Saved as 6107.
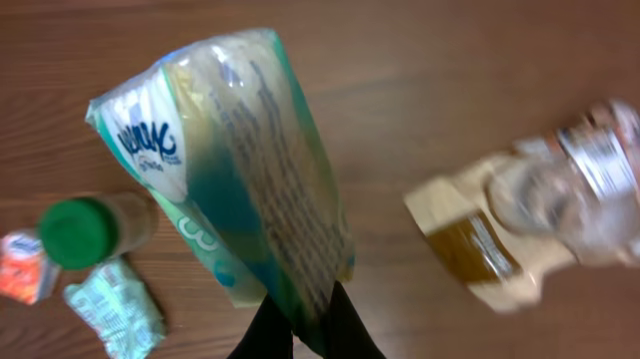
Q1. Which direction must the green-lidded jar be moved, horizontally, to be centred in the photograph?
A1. Right

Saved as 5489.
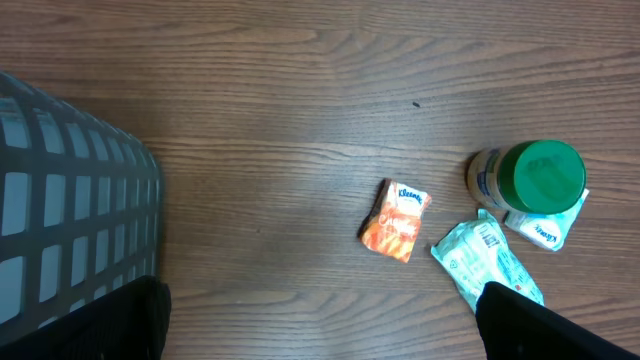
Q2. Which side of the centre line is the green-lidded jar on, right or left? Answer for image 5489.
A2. Right

